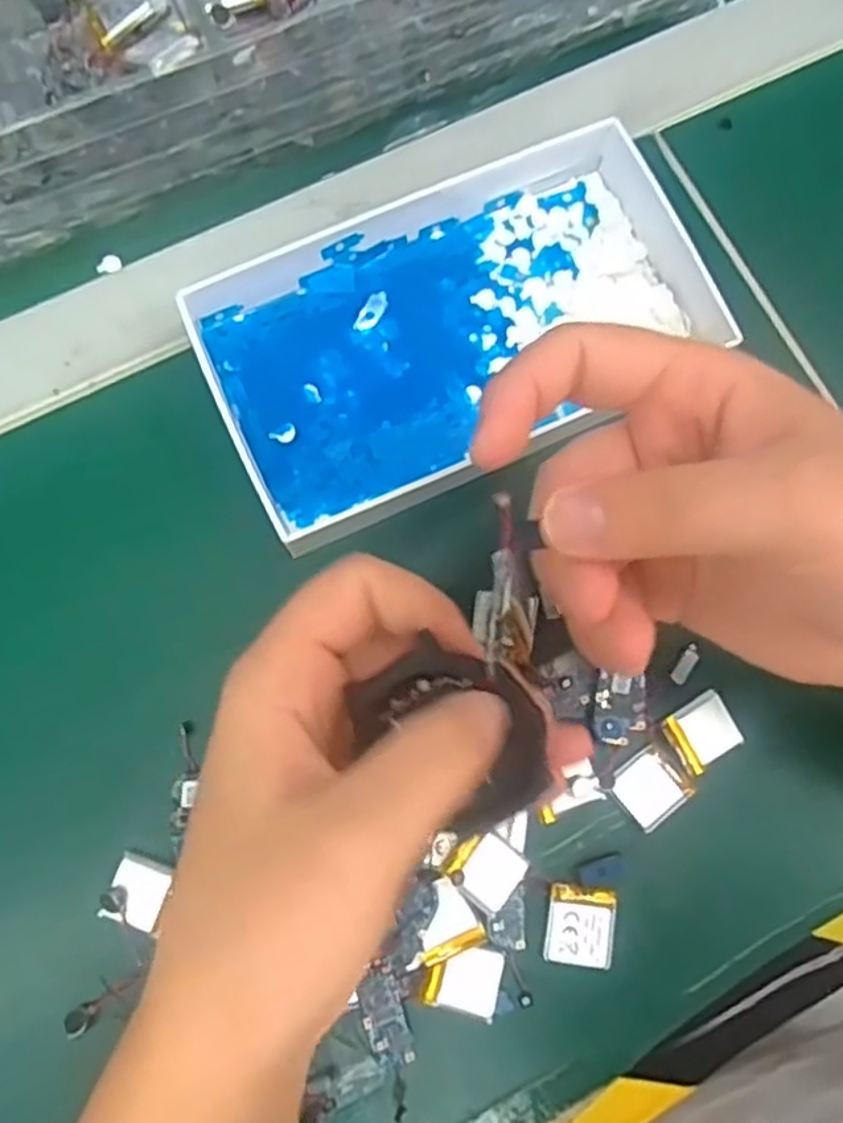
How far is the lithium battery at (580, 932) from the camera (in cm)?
26.0
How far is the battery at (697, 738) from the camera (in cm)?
27.2
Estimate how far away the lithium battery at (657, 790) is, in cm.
26.9
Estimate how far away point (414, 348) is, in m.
0.280
